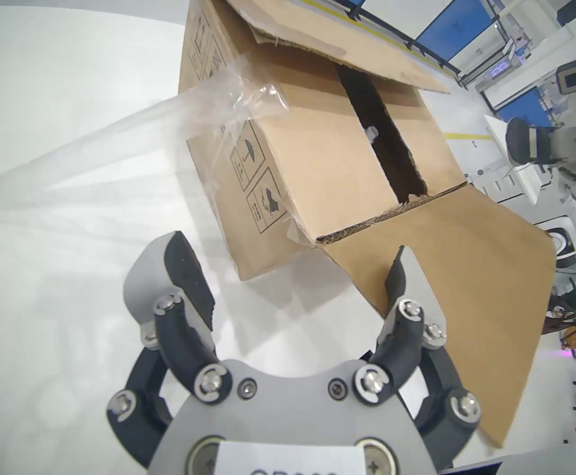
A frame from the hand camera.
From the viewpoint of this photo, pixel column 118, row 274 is 20.2 cm away.
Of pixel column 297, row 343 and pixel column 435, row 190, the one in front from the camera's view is pixel column 435, row 190.
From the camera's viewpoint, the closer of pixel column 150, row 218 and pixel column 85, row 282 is pixel column 85, row 282.
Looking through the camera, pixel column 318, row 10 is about 199.0 cm away.
